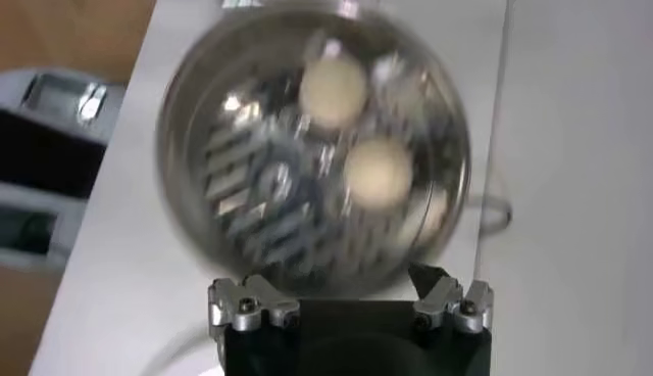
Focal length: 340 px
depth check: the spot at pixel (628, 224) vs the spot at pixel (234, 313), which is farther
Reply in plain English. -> I think the spot at pixel (628, 224).
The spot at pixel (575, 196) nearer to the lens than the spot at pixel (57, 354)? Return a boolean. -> False
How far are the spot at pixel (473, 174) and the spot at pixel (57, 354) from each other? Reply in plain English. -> It's about 65.8 cm.
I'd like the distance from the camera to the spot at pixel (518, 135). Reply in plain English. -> 57.7 cm from the camera.
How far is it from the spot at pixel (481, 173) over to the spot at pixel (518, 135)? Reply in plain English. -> Around 9.6 cm, point to point.
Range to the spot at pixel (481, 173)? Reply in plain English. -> Its depth is about 56.6 cm.
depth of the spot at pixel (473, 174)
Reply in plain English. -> It's about 56.4 cm away.
